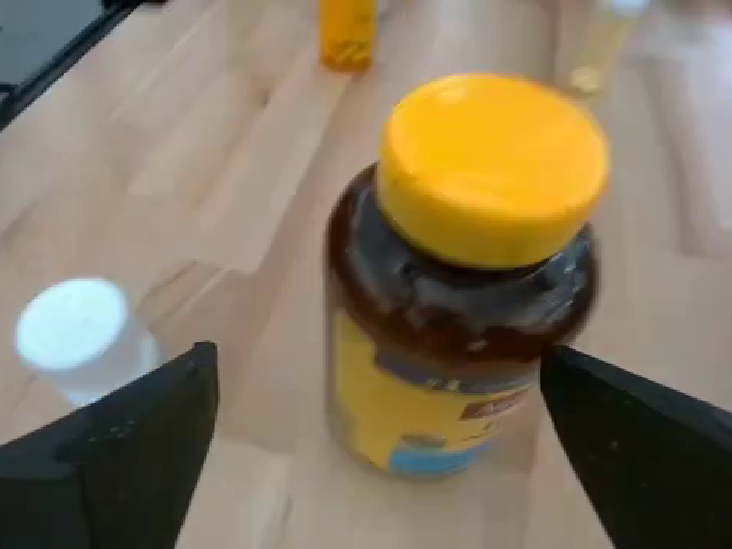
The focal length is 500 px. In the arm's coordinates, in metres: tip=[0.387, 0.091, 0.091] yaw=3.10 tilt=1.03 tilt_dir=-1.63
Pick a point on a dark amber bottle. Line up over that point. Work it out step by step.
Dark amber bottle: at (461, 273)
Where the gripper would land: (363, 490)
Gap right in the picture ≈ 0.015 m
Gap up in the picture ≈ 0.014 m
Picture right, in the arm's axes = (cos(yaw), sin(yaw)) = (cos(3.10), sin(3.10)) = (-0.999, 0.042)
Picture up, in the arm's axes = (-sin(yaw), cos(yaw)) = (-0.042, -0.999)
Move = gap right × picture right + gap up × picture up = 0.015 × (-0.999, 0.042) + 0.014 × (-0.042, -0.999) = (-0.016, -0.013) m
New position = tip + move = (0.387, 0.091) + (-0.016, -0.013) = (0.371, 0.078) m
Distance to move = √((-0.016)² + (-0.013)²) = 0.021 m
Already lined up (within 0.02 m)? 0.021 ≥ 0.02, so no
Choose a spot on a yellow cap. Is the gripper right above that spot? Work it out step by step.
Yellow cap: at (494, 151)
Where the gripper would land: (363, 490)
Gap right in the picture ≈ 0.020 m
Gap up in the picture ≈ 0.028 m
Picture right, in the arm's axes = (cos(yaw), sin(yaw)) = (cos(3.10), sin(3.10)) = (-0.999, 0.042)
Picture up, in the arm's axes = (-sin(yaw), cos(yaw)) = (-0.042, -0.999)
Move = gap right × picture right + gap up × picture up = 0.020 × (-0.999, 0.042) + 0.028 × (-0.042, -0.999) = (-0.021, -0.027) m
New position = tip + move = (0.387, 0.091) + (-0.021, -0.027) = (0.366, 0.064) m
Distance to move = √((-0.021)² + (-0.027)²) = 0.034 m
Lined up (within 0.02 m)? 0.034 ≥ 0.02, so no
